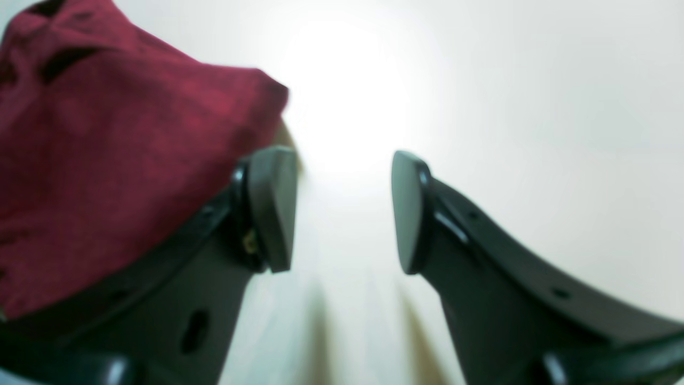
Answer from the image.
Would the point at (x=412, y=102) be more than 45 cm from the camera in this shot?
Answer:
No
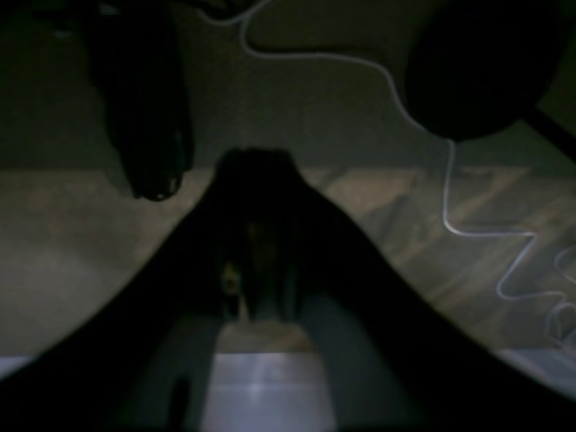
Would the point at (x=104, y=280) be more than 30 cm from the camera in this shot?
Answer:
Yes
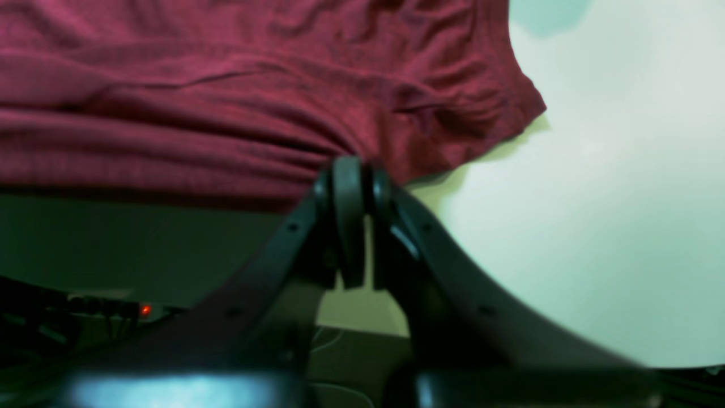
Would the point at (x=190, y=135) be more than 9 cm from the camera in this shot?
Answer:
Yes
